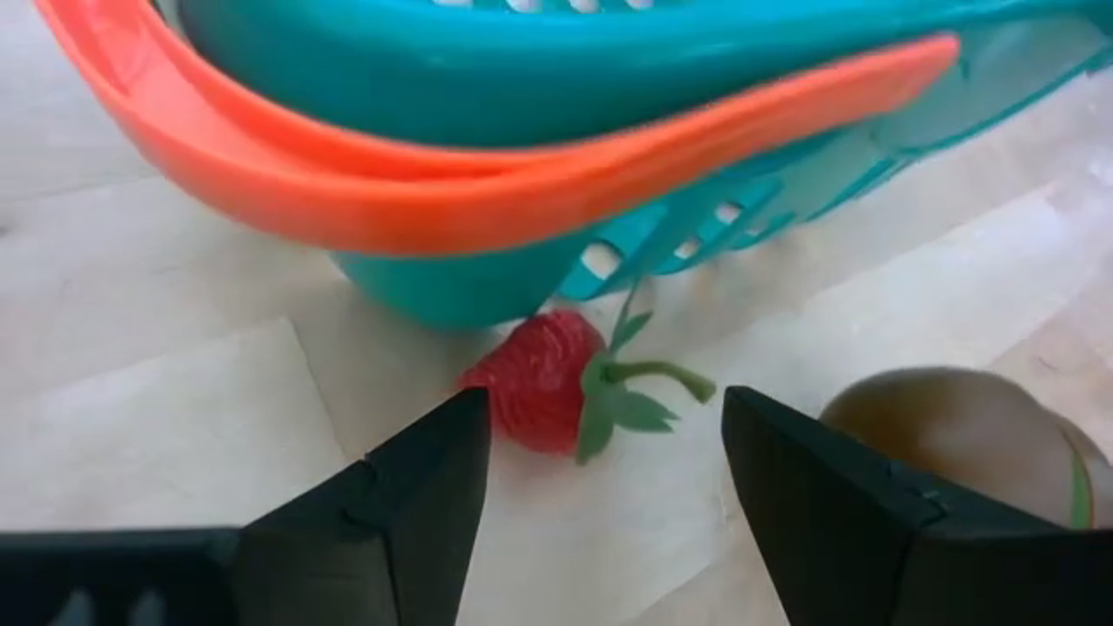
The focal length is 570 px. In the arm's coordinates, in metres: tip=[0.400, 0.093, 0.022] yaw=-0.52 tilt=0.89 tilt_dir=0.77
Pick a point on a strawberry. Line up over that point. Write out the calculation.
Strawberry: at (534, 378)
Where the gripper would land: (581, 440)
Gap right in the picture ~ -0.014 m
Gap up in the picture ~ 0.010 m
Picture right, in the arm's axes = (cos(yaw), sin(yaw)) = (cos(-0.52), sin(-0.52)) = (0.868, -0.497)
Picture up, in the arm's axes = (-sin(yaw), cos(yaw)) = (0.497, 0.868)
Move = gap right * picture right + gap up * picture up = -0.014 * (0.868, -0.497) + 0.010 * (0.497, 0.868) = (-0.007, 0.016) m
New position = tip + move = (0.400, 0.093) + (-0.007, 0.016) = (0.393, 0.109) m
Length of the move = sqrt((-0.007)**2 + 0.016**2) = 0.017 m
Lined up to begin with (within 0.02 m)? 0.017 < 0.02, so yes
